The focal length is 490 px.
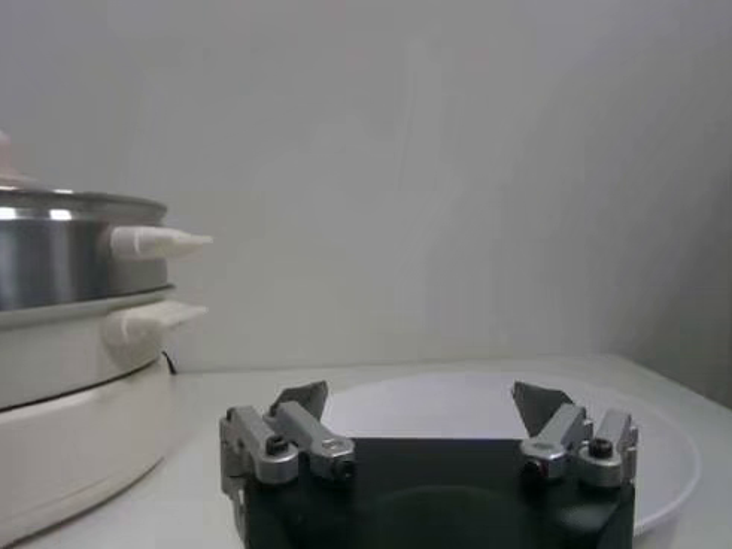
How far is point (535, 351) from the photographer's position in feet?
2.372

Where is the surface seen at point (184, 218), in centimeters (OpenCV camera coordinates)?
(-25.8, -8.0, 71.5)

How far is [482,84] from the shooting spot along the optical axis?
68.7cm

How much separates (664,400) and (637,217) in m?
0.311

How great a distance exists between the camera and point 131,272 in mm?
368

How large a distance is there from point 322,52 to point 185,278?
0.374 metres

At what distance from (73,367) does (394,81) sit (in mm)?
543

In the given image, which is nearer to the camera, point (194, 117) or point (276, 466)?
point (276, 466)

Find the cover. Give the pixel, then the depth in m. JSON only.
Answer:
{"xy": [43, 197], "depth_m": 0.317}

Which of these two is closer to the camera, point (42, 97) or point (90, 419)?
point (90, 419)

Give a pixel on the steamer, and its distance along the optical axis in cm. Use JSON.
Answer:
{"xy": [21, 260], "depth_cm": 30.7}

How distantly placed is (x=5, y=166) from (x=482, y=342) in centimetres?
58.8

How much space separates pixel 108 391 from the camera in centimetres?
35.0

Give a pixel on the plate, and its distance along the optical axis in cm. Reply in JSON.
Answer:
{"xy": [662, 449], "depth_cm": 34.4}

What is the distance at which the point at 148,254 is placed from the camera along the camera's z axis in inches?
14.22

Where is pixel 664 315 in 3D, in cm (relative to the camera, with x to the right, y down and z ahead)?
(46.0, 6.3, 71.9)

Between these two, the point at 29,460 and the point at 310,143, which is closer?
the point at 29,460

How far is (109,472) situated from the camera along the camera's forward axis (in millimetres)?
350

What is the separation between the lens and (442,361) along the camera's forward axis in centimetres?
72.1

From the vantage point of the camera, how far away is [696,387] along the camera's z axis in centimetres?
73.1
